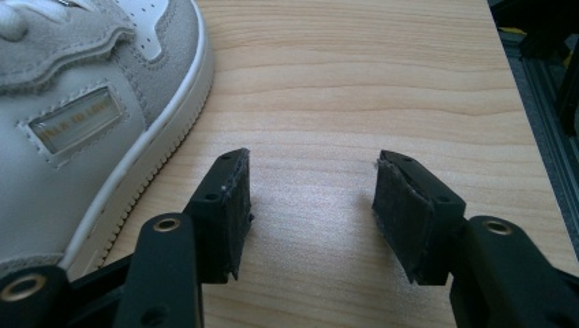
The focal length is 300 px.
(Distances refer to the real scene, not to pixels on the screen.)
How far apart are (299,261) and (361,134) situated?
2.35 inches

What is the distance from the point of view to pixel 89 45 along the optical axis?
8.5 centimetres

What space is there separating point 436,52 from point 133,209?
160 millimetres

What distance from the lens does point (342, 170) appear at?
0.391 feet

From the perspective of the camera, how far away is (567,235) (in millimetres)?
107

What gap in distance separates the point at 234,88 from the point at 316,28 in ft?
0.198

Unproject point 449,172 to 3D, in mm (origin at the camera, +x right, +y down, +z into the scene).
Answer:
(65, 4, 119)

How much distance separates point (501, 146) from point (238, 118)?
0.114 meters

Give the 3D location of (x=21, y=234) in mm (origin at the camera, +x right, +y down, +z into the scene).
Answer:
(-67, 18, 73)

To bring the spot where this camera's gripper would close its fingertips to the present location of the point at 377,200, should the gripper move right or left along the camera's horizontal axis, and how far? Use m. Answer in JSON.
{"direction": "right", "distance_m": 0.020}

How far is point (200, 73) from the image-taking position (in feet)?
0.406

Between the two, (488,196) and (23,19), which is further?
(488,196)

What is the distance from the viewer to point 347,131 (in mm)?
128

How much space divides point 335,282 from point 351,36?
0.126 meters

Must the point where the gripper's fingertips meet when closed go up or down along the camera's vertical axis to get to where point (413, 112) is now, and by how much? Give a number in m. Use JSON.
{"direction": "up", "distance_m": 0.030}

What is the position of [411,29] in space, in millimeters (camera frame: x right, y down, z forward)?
(68, -74, 163)

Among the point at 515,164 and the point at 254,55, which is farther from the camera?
the point at 254,55

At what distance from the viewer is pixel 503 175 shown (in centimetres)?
11.9

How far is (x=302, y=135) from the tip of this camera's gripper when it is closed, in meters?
0.024

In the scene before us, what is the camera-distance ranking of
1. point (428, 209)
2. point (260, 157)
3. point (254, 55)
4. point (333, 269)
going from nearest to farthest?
point (428, 209), point (333, 269), point (260, 157), point (254, 55)

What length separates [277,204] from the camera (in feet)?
0.366

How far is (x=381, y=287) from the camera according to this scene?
0.097 metres

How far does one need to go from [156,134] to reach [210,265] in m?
0.057

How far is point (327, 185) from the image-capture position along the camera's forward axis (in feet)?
0.380

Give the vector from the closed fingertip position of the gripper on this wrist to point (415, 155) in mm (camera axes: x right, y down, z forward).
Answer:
(44, -10, 11)

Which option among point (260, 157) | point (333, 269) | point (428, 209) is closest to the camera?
point (428, 209)

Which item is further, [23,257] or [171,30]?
[171,30]
